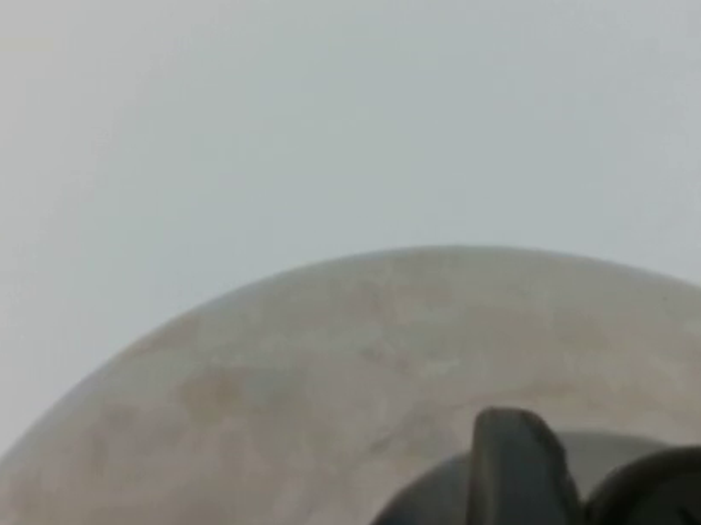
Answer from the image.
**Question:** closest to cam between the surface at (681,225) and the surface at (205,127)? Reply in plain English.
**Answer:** The surface at (205,127), I think.

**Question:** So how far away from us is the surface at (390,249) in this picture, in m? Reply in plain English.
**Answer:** 0.441 meters or so.

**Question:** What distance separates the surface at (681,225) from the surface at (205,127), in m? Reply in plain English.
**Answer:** They're about 0.215 meters apart.

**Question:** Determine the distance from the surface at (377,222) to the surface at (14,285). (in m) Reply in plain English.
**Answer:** Approximately 0.150 meters.

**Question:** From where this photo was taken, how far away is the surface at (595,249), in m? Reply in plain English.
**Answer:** Somewhere near 0.462 meters.

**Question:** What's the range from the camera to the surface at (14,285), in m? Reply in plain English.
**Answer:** Looks like 0.412 meters.

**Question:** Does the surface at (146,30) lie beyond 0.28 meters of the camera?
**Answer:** yes

